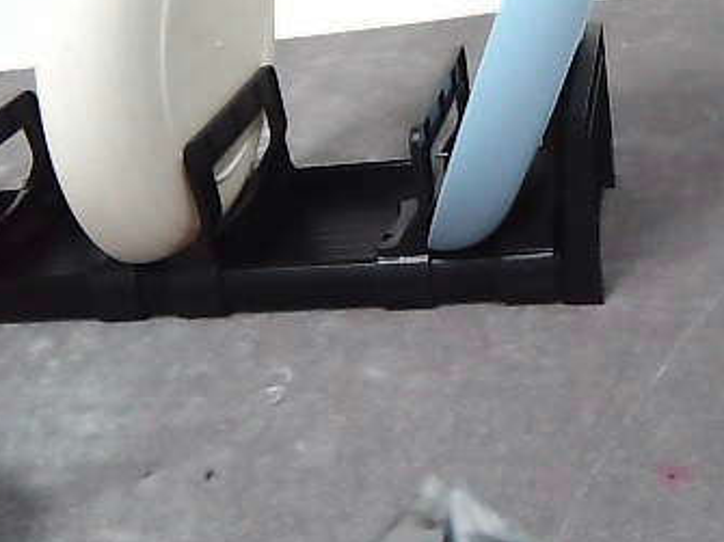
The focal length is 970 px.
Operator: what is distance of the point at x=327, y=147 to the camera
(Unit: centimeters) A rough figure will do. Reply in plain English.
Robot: From where the picture was taken, the point at x=327, y=147 is about 59 cm away.
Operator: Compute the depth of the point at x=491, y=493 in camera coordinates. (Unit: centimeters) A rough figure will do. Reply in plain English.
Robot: The distance from the camera to the point at x=491, y=493 is 30 cm.
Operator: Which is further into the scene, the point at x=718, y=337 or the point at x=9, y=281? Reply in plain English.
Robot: As for the point at x=718, y=337 and the point at x=9, y=281, the farther away is the point at x=9, y=281.
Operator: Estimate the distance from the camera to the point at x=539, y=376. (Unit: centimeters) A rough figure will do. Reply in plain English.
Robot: The point at x=539, y=376 appears at a camera distance of 35 cm.
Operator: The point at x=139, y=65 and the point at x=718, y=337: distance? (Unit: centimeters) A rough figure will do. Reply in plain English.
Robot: As the crow flies, the point at x=139, y=65 to the point at x=718, y=337 is 23 cm.
